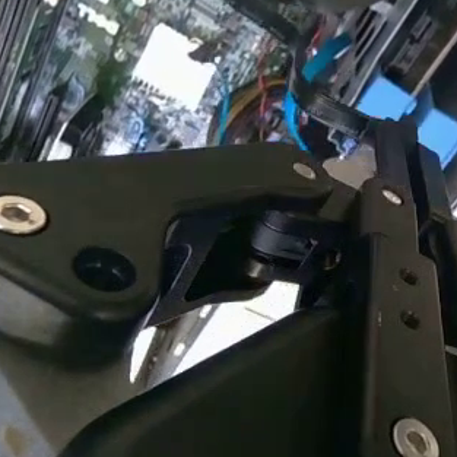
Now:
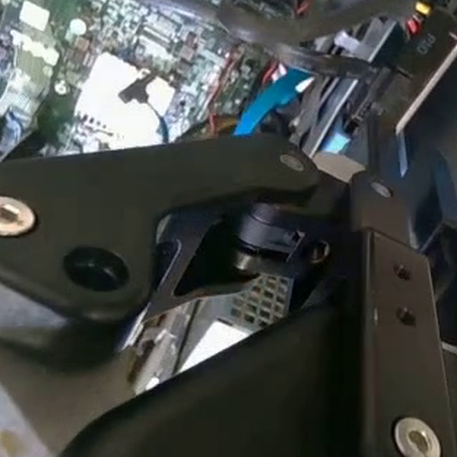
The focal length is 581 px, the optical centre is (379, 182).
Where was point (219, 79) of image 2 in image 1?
[260, 47]
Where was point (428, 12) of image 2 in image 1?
out of view
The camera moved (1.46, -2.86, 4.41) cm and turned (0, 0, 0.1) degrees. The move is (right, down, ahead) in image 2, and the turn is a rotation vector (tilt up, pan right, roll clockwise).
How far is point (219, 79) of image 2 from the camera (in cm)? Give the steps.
Match in image 1: (260, 47)
Lens distortion: small
With the camera's turn undone = (260, 47) rotated by (0, 0, -0.1) degrees = (260, 47)
Parallax in x = 260 - 219 = 41 px
Pixels from centre = 260 - 379 = -119 px
Depth = (focal length * move right - pixels from centre * move ahead) / parallax = (581 * 1.46 - (-119) * 4.41) / 41 = (848.26 - (-524.79)) / 41 = 1373.05 / 41 = 33.5 cm
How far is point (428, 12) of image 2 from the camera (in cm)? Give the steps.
Match in image 1: out of view, so can't triangulate
Depth: about 18.2 cm
